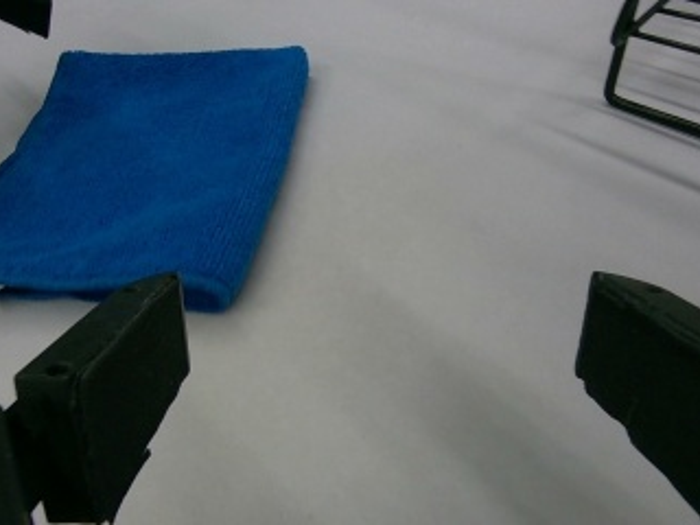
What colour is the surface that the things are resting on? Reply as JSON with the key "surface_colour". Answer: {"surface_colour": "white"}
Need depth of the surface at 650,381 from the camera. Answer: About 79 millimeters
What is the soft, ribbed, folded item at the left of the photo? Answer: It is a folded cloth or towel.
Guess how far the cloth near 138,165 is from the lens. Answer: About 229 millimeters
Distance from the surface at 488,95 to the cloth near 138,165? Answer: About 172 millimeters
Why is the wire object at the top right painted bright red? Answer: It isn't red; it's black.
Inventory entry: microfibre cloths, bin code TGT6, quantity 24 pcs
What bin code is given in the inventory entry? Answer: The bin code is TGT6.
